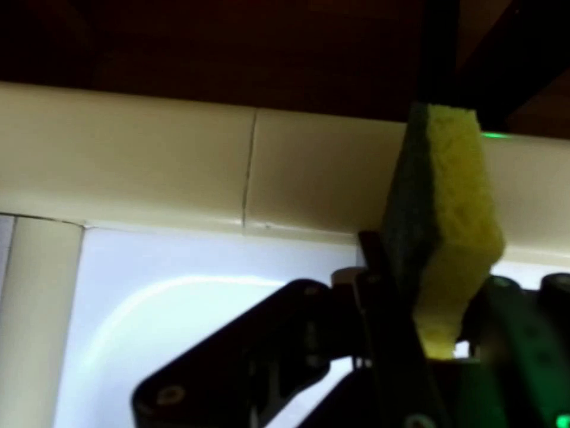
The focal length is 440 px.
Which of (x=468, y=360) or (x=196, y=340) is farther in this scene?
(x=196, y=340)

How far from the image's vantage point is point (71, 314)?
19.9 cm

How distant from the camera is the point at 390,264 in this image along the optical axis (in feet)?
0.44

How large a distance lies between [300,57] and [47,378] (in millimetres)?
1062

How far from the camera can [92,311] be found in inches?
8.01

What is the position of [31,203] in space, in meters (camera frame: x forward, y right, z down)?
(0.180, -0.102, -0.004)

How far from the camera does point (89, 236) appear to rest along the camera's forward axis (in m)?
0.20

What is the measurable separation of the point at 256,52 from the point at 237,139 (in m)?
1.03

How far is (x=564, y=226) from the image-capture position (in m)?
0.17

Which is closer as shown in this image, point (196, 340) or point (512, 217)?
point (512, 217)

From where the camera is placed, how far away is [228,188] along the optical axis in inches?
6.97

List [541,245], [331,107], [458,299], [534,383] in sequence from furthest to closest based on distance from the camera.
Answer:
[331,107] → [541,245] → [458,299] → [534,383]

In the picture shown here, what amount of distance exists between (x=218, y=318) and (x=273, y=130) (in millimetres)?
95

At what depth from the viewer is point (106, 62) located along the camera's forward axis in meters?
1.15

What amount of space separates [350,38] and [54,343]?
43.34 inches

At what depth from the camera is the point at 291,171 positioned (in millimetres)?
177

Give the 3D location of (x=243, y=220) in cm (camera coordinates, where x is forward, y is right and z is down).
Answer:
(17.5, -1.7, 0.3)

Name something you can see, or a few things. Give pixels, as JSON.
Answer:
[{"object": "sponge", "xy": [463, 178]}]
